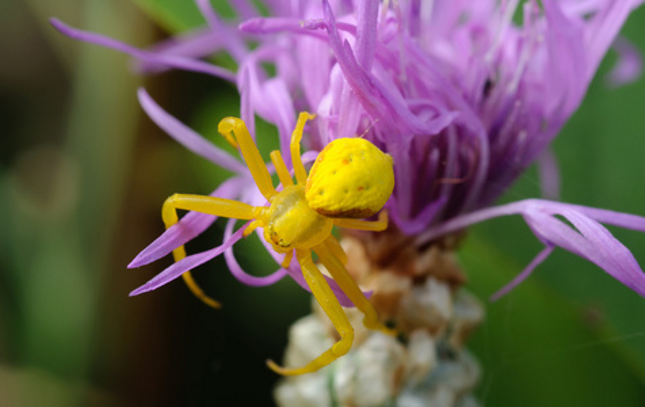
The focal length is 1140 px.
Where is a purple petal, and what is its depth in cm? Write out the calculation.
Pixel: (142, 53)
Opposite edges: (52, 25), (235, 78)
Size in the image = √((235 - 52)² + (78 - 25)²) = 191 px
Actual size ≈ 1.1 cm
Depth = focal length · actual size / size in the image = 1140 · 1.1 / 191 = 6.6 cm
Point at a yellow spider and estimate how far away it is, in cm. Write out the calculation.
Pixel: (306, 219)
Opposite edges: (236, 118), (350, 346)
Size in the image = √((350 - 236)² + (346 - 118)²) = 255 px
Actual size ≈ 1.4 cm
Depth = focal length · actual size / size in the image = 1140 · 1.4 / 255 = 6.3 cm
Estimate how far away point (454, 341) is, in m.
0.071
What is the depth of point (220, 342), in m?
0.086
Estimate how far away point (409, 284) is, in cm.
6.9
